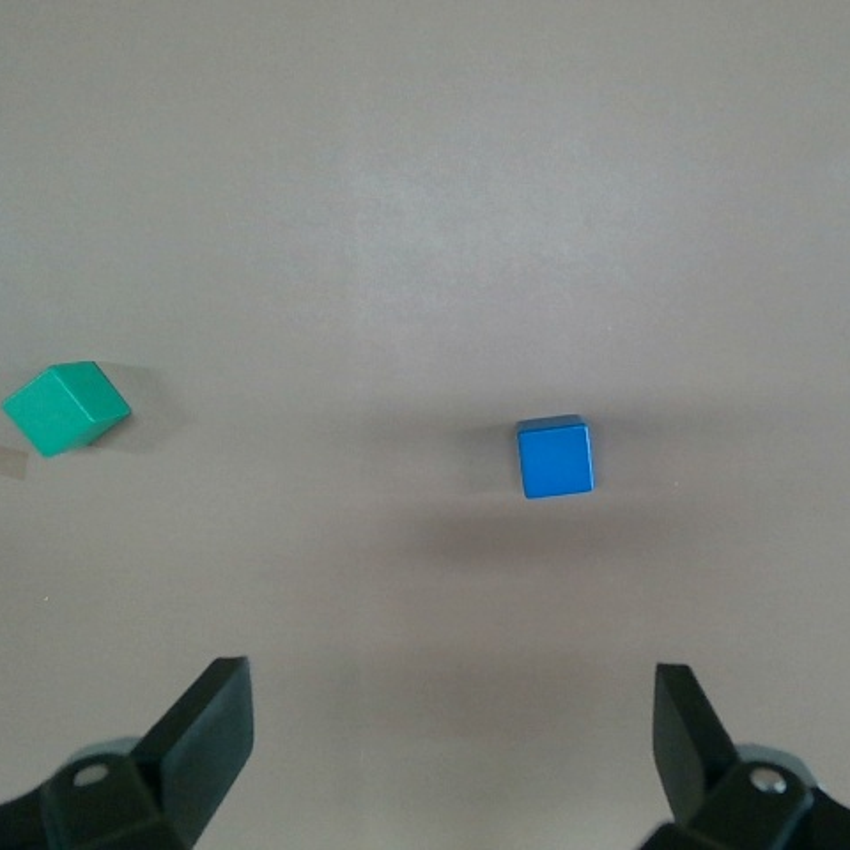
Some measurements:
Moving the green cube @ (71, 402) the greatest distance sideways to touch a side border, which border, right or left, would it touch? right
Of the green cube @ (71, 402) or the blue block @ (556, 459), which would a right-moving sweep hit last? the blue block
